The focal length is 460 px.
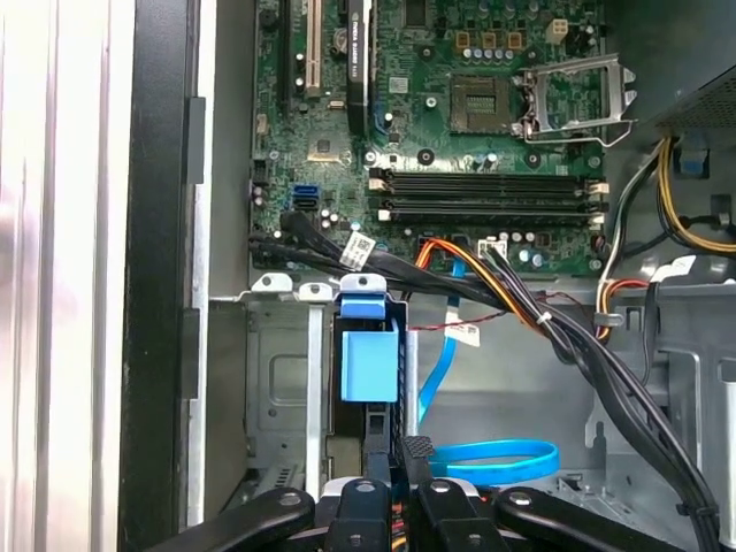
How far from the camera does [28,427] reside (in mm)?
325

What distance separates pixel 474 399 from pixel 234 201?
213 millimetres

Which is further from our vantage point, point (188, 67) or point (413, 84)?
point (413, 84)

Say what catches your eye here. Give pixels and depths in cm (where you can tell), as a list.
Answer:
- grey metal bay wall (282, 392): 32.3 cm
- blue flat cable (495, 461)

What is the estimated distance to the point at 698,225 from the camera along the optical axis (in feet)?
1.07

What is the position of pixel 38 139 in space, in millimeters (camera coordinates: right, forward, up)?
(-243, 335, 105)

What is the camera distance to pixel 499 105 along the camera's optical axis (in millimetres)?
318

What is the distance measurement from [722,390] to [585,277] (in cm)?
15.9

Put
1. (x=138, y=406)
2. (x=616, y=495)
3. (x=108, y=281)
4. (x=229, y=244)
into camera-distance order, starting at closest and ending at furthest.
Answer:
1. (x=138, y=406)
2. (x=229, y=244)
3. (x=616, y=495)
4. (x=108, y=281)

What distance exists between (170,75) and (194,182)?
0.04 meters

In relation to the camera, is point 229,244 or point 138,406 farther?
point 229,244

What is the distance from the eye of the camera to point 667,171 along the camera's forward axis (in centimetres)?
29.6

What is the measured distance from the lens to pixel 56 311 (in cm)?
32.9

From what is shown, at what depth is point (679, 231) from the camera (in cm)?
28.6

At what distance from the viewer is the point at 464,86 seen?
31.9 centimetres

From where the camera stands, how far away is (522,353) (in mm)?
331

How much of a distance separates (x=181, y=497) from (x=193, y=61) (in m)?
0.15

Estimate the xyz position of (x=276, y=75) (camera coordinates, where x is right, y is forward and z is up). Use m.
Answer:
(-0.062, 0.316, 0.143)
